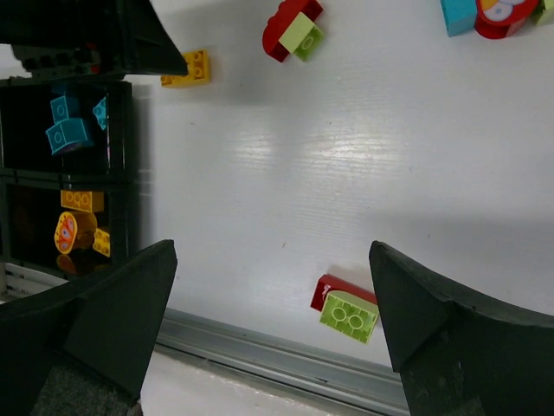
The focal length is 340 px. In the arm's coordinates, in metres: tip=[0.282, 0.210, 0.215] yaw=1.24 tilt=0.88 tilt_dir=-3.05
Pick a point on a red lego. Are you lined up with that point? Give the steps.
Red lego: pixel (327, 283)
Going straight down, the gripper lands at: (370, 208)
Gap right in the picture ≈ -0.036 m
Gap up in the picture ≈ -0.075 m
Picture right, in the arm's axes = (cos(yaw), sin(yaw)) = (cos(1.24), sin(1.24)) = (0.325, 0.946)
Picture up, in the arm's axes = (-sin(yaw), cos(yaw)) = (-0.946, 0.325)
Move = gap right · picture right + gap up · picture up = -0.036 · (0.325, 0.946) + (-0.075) · (-0.946, 0.325) = (0.059, -0.058) m
New position = tip + move = (0.282, 0.210) + (0.059, -0.058) = (0.341, 0.152) m
Length of the move = √(0.059² + (-0.058)²) = 0.083 m
Lined up (within 0.02 m)? 0.083 ≥ 0.02, so no
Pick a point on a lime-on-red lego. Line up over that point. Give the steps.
Lime-on-red lego: pixel (280, 22)
Going straight down, the gripper lands at: (370, 208)
Gap right in the picture ≈ -0.078 m
Gap up in the picture ≈ 0.171 m
Picture right, in the arm's axes = (cos(yaw), sin(yaw)) = (cos(1.24), sin(1.24)) = (0.325, 0.946)
Picture up, in the arm's axes = (-sin(yaw), cos(yaw)) = (-0.946, 0.325)
Move = gap right · picture right + gap up · picture up = -0.078 · (0.325, 0.946) + 0.171 · (-0.946, 0.325) = (-0.187, -0.018) m
New position = tip + move = (0.282, 0.210) + (-0.187, -0.018) = (0.095, 0.192) m
Length of the move = √((-0.187)² + (-0.018)²) = 0.188 m
Lined up to begin with (within 0.02 m)? 0.188 ≥ 0.02, so no
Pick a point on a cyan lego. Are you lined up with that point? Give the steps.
Cyan lego: pixel (67, 134)
Going straight down, the gripper lands at: (370, 208)
Gap right in the picture ≈ -0.372 m
Gap up in the picture ≈ 0.082 m
Picture right, in the arm's axes = (cos(yaw), sin(yaw)) = (cos(1.24), sin(1.24)) = (0.325, 0.946)
Picture up, in the arm's axes = (-sin(yaw), cos(yaw)) = (-0.946, 0.325)
Move = gap right · picture right + gap up · picture up = -0.372 · (0.325, 0.946) + 0.082 · (-0.946, 0.325) = (-0.198, -0.325) m
New position = tip + move = (0.282, 0.210) + (-0.198, -0.325) = (0.084, -0.115) m
Length of the move = √((-0.198)² + (-0.325)²) = 0.381 m
Lined up (within 0.02 m)? 0.381 ≥ 0.02, so no
